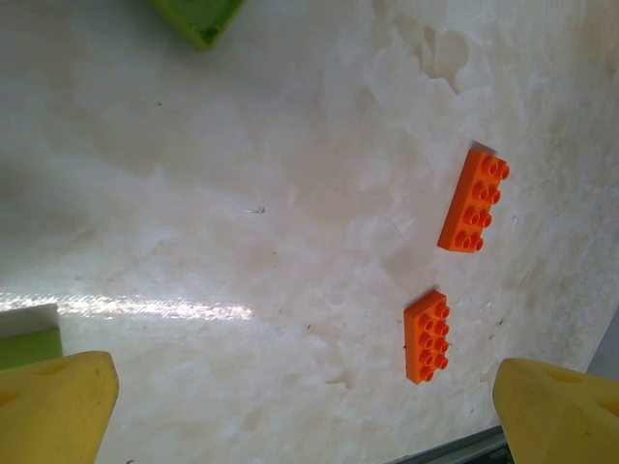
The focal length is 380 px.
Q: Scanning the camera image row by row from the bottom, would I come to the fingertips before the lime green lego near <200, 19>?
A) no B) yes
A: B
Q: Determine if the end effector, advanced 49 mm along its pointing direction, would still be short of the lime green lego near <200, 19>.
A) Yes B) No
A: A
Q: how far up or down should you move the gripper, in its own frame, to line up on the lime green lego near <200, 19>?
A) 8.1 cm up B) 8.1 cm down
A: A
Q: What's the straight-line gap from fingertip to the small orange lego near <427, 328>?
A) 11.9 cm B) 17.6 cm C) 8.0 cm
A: B
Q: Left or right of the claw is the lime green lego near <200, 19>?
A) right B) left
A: B
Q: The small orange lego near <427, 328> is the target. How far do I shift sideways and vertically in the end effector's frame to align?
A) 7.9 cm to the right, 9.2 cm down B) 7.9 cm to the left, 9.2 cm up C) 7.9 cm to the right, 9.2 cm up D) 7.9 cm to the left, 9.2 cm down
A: A
